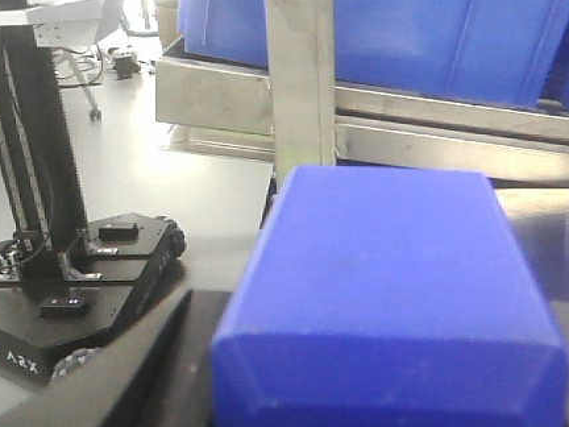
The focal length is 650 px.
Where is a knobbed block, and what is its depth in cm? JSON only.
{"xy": [387, 295], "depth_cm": 8.2}
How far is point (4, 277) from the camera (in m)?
1.572
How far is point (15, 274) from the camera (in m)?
1.571
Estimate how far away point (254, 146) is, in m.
0.704
